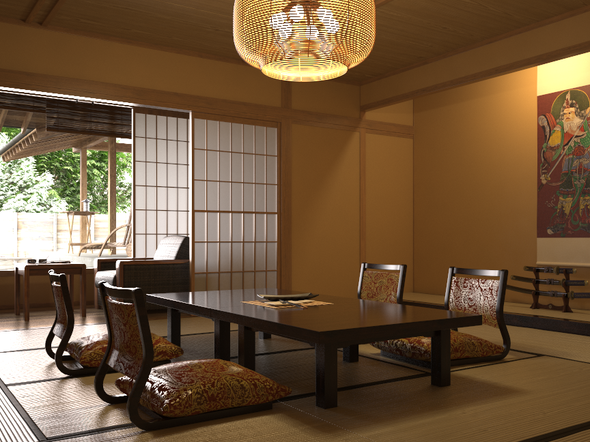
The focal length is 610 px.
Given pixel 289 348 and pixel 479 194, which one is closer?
pixel 289 348

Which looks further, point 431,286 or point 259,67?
point 431,286

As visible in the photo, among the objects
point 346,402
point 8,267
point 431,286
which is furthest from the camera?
point 8,267

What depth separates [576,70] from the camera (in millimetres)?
5597

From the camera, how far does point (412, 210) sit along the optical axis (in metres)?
7.28

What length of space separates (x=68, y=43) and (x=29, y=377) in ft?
10.1

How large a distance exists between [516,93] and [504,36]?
1.01m

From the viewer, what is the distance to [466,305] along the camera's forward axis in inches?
154

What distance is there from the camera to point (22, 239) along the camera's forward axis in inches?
474

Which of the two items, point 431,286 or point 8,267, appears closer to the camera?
point 431,286

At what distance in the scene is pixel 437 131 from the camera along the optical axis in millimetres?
6994

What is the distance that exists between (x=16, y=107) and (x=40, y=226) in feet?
20.7

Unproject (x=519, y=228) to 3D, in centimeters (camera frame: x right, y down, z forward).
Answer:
(224, 8, 606)

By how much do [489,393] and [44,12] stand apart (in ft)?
13.9

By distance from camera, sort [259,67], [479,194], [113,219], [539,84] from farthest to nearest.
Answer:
[113,219] > [479,194] > [539,84] > [259,67]

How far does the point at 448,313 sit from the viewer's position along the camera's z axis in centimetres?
304

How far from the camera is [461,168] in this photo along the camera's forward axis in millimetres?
6692

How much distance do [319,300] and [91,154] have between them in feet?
57.9

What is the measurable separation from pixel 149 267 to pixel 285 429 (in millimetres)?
3780

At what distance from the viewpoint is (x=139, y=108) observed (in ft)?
23.5

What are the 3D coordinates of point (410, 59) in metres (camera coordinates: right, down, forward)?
(1.14, -1.59, 6.02)

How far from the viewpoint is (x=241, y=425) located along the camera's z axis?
92.0 inches

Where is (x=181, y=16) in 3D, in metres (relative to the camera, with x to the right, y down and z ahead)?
(-0.90, -1.62, 4.84)
